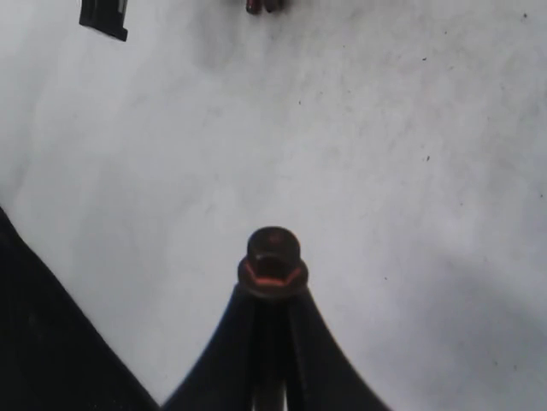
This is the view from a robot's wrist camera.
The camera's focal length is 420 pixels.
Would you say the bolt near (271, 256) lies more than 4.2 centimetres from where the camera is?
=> Yes.
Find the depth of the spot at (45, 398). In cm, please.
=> ~28.6 centimetres.
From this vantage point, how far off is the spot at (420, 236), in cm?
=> ~21.5 centimetres.
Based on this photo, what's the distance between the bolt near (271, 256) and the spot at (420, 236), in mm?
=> ~139 millimetres.
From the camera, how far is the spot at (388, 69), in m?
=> ~0.217 metres.
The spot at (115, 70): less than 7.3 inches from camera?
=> No.
